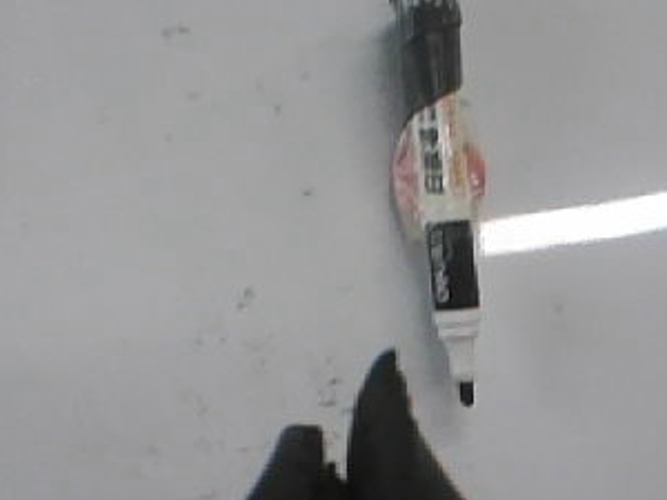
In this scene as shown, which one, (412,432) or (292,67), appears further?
(292,67)

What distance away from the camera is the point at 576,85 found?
0.358 m

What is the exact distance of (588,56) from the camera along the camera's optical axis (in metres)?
0.358

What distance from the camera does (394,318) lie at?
1.184 ft

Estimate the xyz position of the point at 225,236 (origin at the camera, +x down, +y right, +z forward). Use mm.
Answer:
(-4, -36, 367)

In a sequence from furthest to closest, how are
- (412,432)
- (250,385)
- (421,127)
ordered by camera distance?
(250,385) → (421,127) → (412,432)

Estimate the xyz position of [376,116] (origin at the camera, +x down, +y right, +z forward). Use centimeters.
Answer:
(-4.5, 1.5, 36.4)

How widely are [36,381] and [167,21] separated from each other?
0.425 ft

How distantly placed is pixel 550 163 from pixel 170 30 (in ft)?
0.445

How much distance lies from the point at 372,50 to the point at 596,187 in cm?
8.7

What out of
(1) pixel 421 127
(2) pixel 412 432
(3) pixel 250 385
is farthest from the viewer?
(3) pixel 250 385

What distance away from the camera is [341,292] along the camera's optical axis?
36.3 centimetres

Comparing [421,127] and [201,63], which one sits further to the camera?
[201,63]

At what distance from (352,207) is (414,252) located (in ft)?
0.084

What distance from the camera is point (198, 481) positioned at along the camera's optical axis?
0.365m

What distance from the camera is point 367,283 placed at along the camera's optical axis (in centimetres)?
36.2

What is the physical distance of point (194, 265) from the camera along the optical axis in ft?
1.206

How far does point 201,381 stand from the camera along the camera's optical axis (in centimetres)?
36.6

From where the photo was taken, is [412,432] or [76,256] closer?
[412,432]

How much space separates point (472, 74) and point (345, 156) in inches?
1.98

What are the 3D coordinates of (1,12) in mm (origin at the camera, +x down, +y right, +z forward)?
(-81, -113, 376)

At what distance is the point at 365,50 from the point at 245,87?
4.2cm

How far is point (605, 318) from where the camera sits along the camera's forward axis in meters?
0.354
